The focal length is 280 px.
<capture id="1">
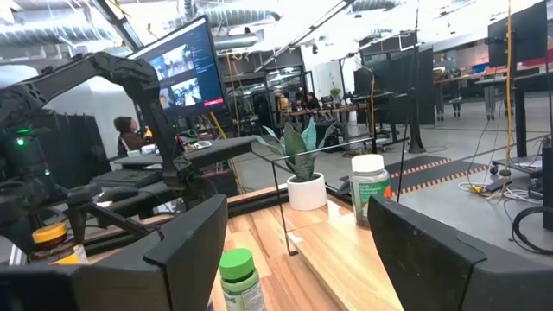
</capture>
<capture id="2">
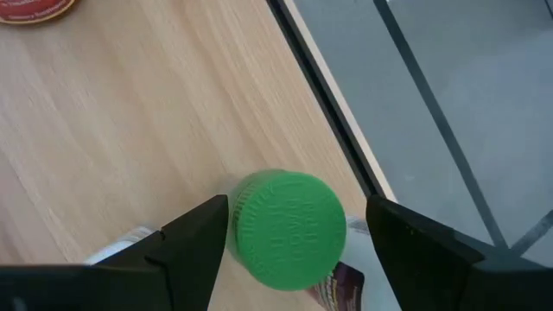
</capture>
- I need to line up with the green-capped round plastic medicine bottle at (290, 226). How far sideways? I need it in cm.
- 0.5 cm to the left
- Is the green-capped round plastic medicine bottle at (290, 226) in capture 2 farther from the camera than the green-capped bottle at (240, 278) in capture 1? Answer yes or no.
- no
